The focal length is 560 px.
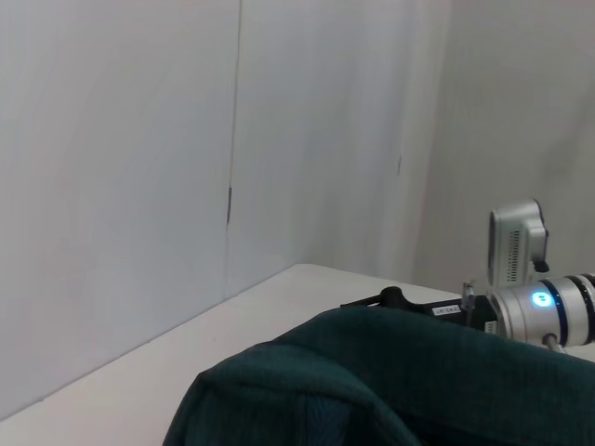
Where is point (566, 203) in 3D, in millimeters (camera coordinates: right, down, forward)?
(716, -59, 1489)

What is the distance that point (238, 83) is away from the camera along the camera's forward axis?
612 mm

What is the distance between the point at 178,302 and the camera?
58.9 cm

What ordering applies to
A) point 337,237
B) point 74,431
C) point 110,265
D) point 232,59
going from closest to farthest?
1. point 74,431
2. point 110,265
3. point 232,59
4. point 337,237

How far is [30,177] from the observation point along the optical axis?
0.393 metres

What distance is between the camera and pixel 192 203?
0.578 m

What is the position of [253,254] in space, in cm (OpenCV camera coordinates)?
(-4.9, 3.6, 72.2)

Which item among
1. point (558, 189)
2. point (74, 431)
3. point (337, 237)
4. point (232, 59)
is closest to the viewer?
point (74, 431)

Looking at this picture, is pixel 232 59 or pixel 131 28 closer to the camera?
pixel 131 28

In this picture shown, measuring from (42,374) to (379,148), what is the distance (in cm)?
83.1

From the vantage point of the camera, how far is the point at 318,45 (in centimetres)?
78.0

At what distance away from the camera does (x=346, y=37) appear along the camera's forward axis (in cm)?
86.2

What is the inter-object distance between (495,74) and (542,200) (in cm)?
35.3

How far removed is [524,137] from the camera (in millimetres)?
1494

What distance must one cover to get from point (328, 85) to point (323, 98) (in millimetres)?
23

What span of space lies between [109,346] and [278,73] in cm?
37.5

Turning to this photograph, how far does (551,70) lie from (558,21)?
0.382 feet

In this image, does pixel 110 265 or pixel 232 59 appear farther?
pixel 232 59

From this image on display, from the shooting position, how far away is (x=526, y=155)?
1500mm

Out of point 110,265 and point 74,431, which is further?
point 110,265

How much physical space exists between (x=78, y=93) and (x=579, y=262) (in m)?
1.437

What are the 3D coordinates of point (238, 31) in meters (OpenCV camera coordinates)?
(-0.055, -0.203, 0.594)

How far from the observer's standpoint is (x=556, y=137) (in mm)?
1467
